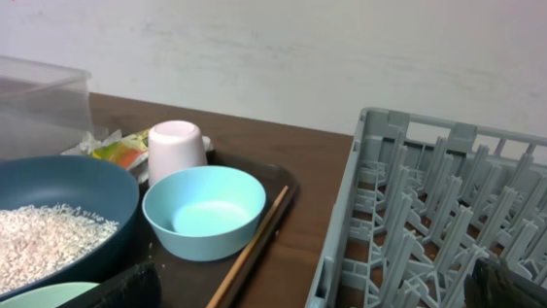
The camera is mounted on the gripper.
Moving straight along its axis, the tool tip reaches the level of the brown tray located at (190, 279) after 15 cm.
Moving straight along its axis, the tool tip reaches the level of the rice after 17 cm.
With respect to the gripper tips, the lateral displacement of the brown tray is 11 cm to the left.
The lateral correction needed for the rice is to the left.
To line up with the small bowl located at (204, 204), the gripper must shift left.
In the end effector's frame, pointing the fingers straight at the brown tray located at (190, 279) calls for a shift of 11 cm to the left and 13 cm down.
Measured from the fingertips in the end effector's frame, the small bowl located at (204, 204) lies 12 cm to the left, 12 cm down and 25 cm forward.
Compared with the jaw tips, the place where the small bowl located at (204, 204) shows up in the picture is higher.
